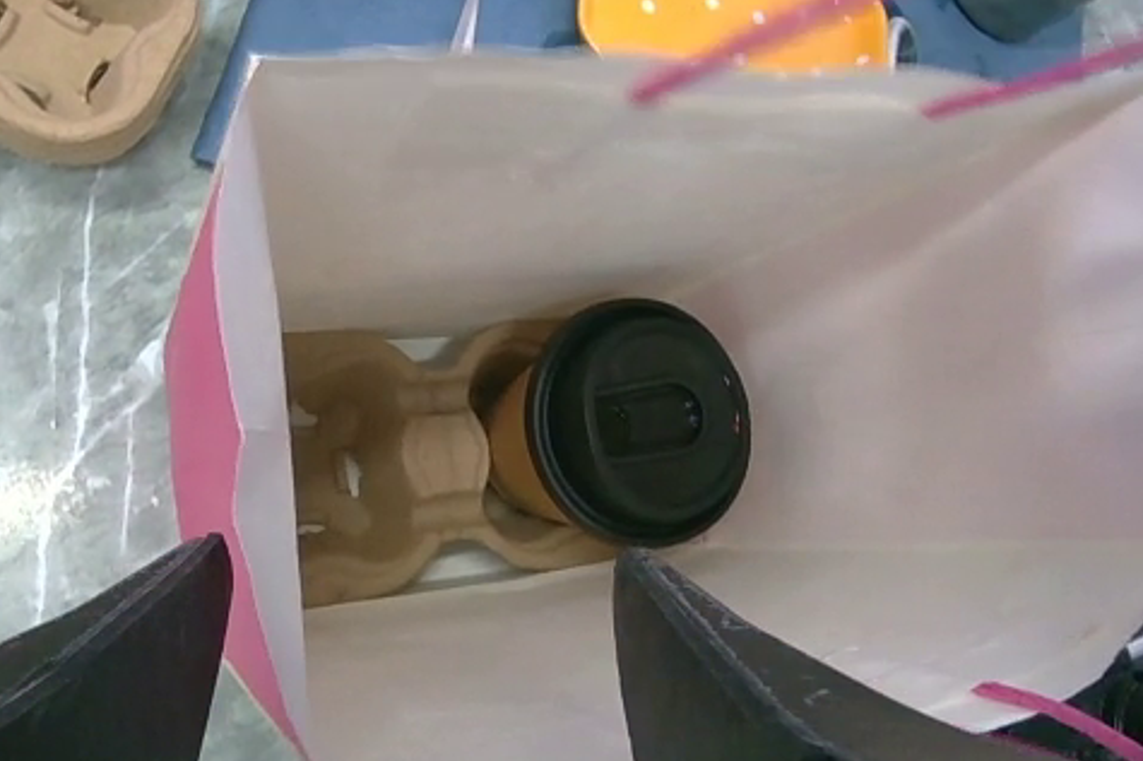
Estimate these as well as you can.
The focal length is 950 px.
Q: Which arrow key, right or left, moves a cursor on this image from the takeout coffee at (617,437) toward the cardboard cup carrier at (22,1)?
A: left
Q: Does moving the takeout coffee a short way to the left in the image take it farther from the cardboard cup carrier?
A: no
